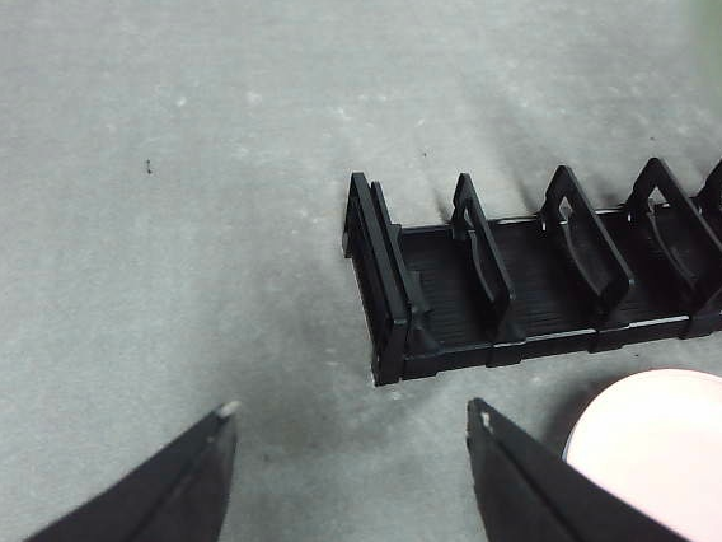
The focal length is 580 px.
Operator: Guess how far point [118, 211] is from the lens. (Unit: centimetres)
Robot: 45cm.
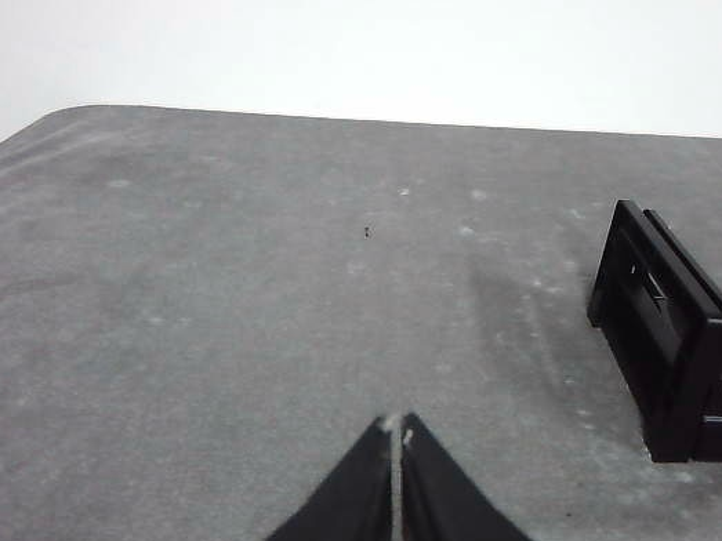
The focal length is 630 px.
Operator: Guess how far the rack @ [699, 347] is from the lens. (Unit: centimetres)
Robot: 25cm.
